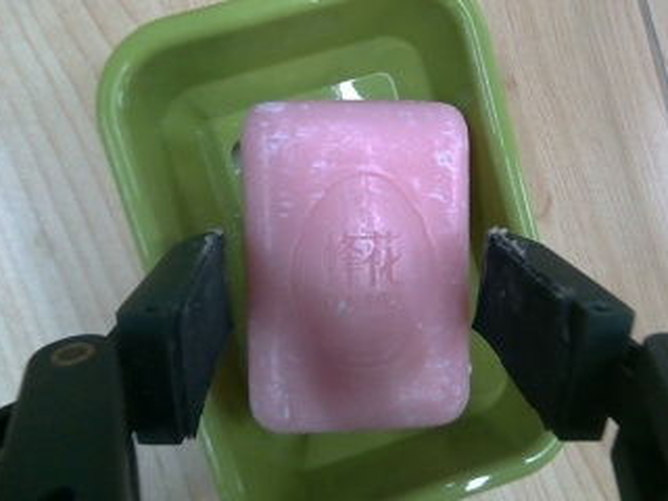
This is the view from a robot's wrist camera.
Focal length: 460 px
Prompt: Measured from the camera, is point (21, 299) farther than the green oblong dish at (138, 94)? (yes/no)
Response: Yes.

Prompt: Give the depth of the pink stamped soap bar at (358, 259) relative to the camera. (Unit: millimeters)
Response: 82 mm.

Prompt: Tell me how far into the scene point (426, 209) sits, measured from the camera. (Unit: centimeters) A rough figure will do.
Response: 8 cm.

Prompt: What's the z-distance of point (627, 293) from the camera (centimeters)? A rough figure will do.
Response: 15 cm.

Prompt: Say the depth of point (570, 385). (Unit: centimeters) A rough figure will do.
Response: 7 cm.

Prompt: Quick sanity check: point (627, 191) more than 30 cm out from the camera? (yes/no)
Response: No.

